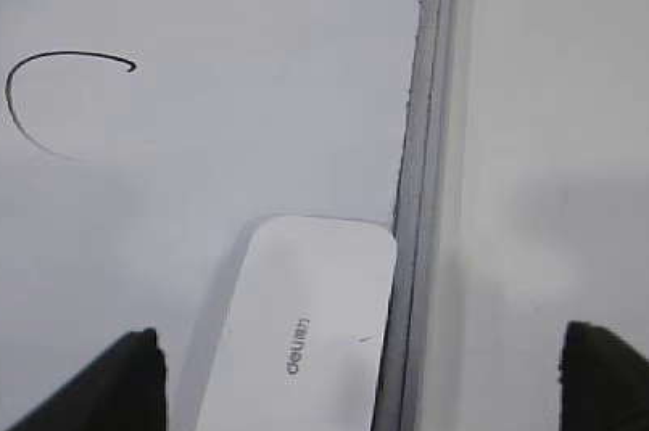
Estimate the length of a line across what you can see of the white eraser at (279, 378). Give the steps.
True size ~ 6.1 cm
Edges: (212, 367), (375, 395)
Apparent size = sqrt((375 - 212)**2 + (395 - 367)**2) = 165 px
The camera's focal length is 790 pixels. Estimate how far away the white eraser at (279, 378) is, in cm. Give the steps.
Distance = focal length * true size / apparent size = 790 * 6.1 / 165 = 29.2 cm
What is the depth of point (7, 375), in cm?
33.0
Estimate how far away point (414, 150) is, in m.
0.39
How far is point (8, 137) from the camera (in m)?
0.41
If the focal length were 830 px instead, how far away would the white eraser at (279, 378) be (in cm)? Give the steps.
Distance = focal length * true size / apparent size = 830 * 6.1 / 165 = 30.7 cm
